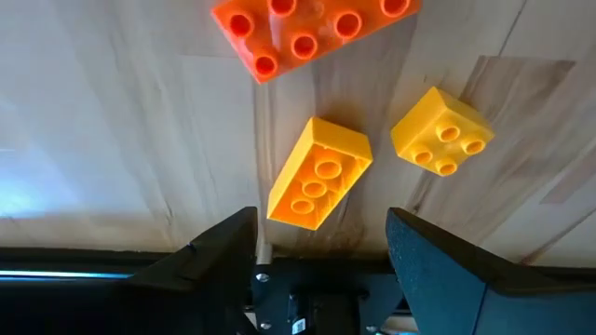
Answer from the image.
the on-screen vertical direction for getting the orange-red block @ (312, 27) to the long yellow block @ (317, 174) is down
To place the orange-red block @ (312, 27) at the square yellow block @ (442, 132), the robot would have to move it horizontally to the right in the image.
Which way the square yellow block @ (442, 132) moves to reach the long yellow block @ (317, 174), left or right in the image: left.
